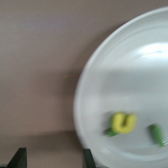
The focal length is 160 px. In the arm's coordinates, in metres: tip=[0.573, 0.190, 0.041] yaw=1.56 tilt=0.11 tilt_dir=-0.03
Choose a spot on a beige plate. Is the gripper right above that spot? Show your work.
Beige plate: pixel (163, 61)
Going straight down, the gripper lands at: (57, 136)
Offset right in the image ~ 0.126 m
Offset up in the image ~ 0.094 m
Image right, in the arm's axes = (cos(yaw), sin(yaw)) = (cos(1.56), sin(1.56)) = (0.011, 1.000)
Image up, in the arm's axes = (-sin(yaw), cos(yaw)) = (-1.000, 0.011)
Move = offset right * image right + offset up * image up = 0.126 * (0.011, 1.000) + 0.094 * (-1.000, 0.011) = (-0.093, 0.127) m
Goal = tip + move = (0.573, 0.190) + (-0.093, 0.127) = (0.480, 0.317) m
Distance to move = sqrt((-0.093)**2 + 0.127**2) = 0.157 m
Lined up (within 0.02 m)? 0.157 >= 0.02, so no
